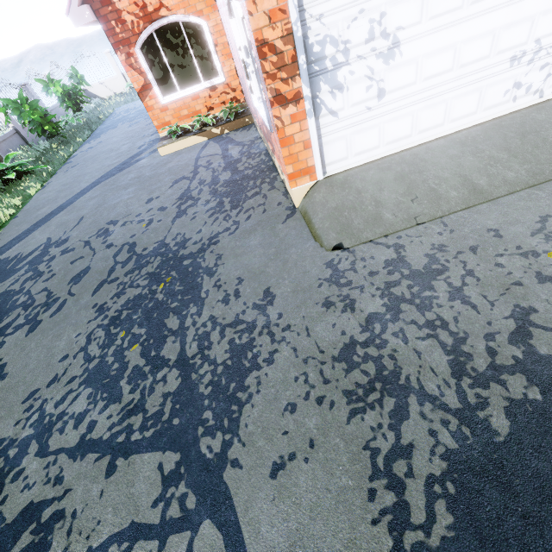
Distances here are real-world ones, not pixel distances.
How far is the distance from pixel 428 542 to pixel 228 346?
2132 mm

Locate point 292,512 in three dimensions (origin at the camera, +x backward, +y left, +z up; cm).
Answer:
(-192, -12, -165)

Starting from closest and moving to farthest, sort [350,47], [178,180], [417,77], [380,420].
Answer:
[380,420] → [350,47] → [417,77] → [178,180]

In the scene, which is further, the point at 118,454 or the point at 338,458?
the point at 118,454

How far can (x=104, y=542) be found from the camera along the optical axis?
2.09m

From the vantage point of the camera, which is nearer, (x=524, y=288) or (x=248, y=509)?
(x=248, y=509)

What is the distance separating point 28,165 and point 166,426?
14.0 meters

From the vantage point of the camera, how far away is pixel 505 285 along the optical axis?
2.65 metres

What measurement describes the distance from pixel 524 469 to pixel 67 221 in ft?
28.3

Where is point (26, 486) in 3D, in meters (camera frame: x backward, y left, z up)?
(-2.54, 2.30, -1.93)

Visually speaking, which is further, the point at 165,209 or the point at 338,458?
the point at 165,209

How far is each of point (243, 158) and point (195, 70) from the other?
12.0ft

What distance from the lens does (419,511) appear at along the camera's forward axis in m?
1.77

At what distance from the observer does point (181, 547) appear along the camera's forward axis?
1.95m

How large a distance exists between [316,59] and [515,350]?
3.67m

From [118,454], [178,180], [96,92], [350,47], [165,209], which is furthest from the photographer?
[96,92]

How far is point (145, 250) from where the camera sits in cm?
481

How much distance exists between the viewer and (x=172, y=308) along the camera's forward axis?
3.64 m

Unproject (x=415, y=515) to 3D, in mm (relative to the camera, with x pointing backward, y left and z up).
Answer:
(-1761, -889, -1527)

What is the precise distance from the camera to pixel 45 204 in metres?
7.95

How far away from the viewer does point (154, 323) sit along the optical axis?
3.54 m

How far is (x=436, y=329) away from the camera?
2.54 meters

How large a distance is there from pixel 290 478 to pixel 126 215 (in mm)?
5913
